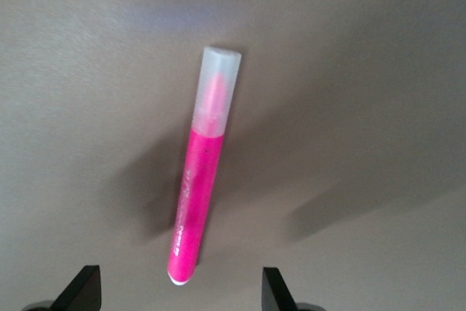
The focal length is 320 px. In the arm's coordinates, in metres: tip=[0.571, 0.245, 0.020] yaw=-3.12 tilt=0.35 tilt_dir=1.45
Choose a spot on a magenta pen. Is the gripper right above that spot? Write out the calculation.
Magenta pen: pixel (200, 187)
Going straight down, the gripper lands at: (187, 255)
Gap right in the picture ≈ 0.008 m
Gap up in the picture ≈ 0.044 m
Picture right, in the arm's axes = (cos(yaw), sin(yaw)) = (cos(-3.12), sin(-3.12)) = (-1.000, -0.022)
Picture up, in the arm's axes = (-sin(yaw), cos(yaw)) = (0.022, -1.000)
Move = gap right · picture right + gap up · picture up = 0.008 · (-1.000, -0.022) + 0.044 · (0.022, -1.000) = (-0.007, -0.044) m
Goal = tip + move = (0.571, 0.245) + (-0.007, -0.044) = (0.564, 0.201) m
Distance to move = √((-0.007)² + (-0.044)²) = 0.045 m
Lined up (within 0.02 m)? 0.045 ≥ 0.02, so no
